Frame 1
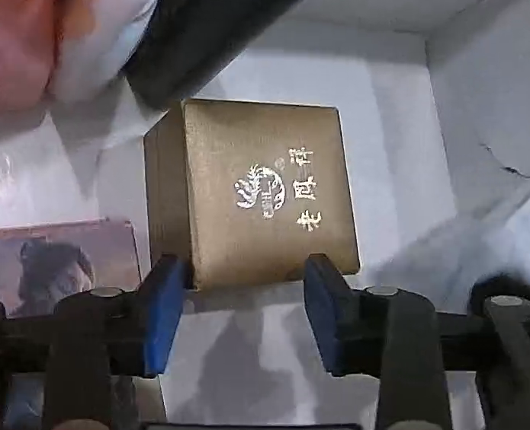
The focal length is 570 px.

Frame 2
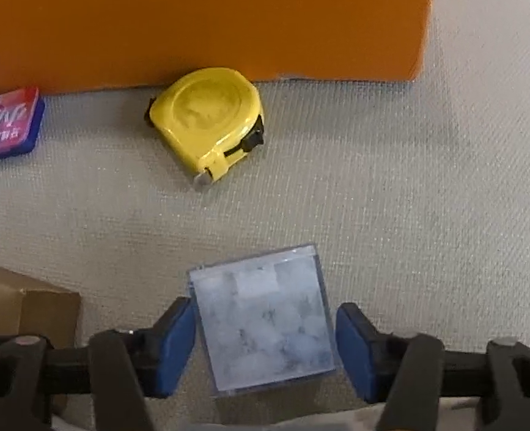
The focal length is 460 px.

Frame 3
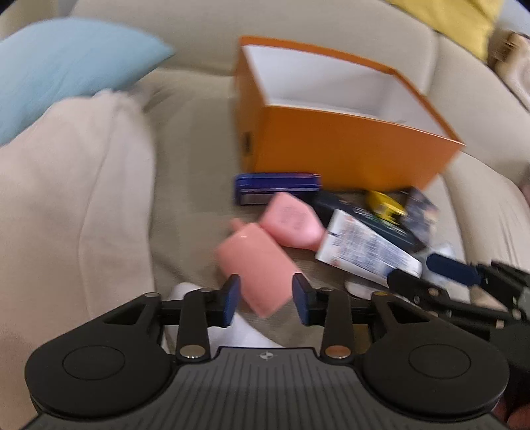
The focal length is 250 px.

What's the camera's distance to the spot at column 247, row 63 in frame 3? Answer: About 22.2 cm
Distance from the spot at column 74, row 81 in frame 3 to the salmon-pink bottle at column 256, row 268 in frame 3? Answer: About 27.5 cm
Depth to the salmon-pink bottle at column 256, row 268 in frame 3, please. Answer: About 17.8 cm
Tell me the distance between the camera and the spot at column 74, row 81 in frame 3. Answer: About 17.4 cm
